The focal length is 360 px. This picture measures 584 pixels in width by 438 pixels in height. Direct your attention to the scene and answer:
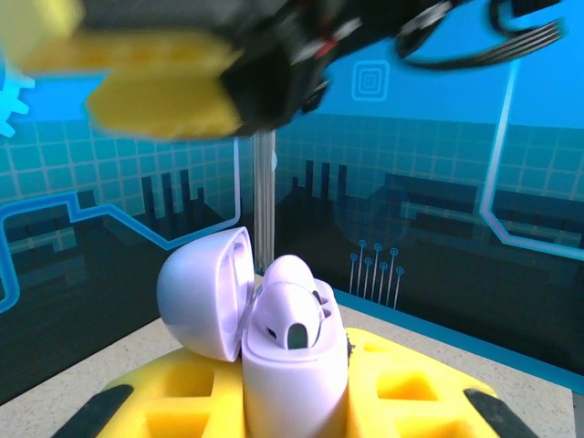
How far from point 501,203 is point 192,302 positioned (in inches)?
26.67

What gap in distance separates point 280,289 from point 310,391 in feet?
0.06

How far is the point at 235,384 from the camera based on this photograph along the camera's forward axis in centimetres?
6.2

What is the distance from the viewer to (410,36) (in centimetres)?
14.0

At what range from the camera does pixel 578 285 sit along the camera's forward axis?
1.909ft

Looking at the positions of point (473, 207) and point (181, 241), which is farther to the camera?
point (181, 241)

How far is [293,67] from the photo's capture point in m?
0.11

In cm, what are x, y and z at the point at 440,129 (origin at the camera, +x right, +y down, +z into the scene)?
(27.1, -16.3, 64.6)

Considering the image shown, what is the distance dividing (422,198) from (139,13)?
0.69 meters

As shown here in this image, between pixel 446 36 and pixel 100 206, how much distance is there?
0.65 metres

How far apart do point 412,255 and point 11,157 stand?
70.5 cm

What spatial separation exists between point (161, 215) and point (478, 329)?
66.6cm

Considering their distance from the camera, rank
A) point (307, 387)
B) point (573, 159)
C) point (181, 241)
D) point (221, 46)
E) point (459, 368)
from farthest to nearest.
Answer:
point (181, 241) → point (459, 368) → point (573, 159) → point (221, 46) → point (307, 387)

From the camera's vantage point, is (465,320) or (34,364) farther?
(465,320)

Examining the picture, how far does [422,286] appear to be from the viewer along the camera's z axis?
0.75 meters

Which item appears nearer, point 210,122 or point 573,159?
point 210,122

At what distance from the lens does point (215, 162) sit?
0.78m

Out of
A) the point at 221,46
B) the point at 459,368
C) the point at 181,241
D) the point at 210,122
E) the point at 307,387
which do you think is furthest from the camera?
the point at 181,241

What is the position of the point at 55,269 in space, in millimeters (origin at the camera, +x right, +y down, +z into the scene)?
(-372, 80, 552)

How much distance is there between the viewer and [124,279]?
2.151 feet

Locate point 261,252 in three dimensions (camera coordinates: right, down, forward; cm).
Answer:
(-8.2, 9.1, 95.7)

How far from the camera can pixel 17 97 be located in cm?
47.3

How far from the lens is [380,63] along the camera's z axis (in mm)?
677
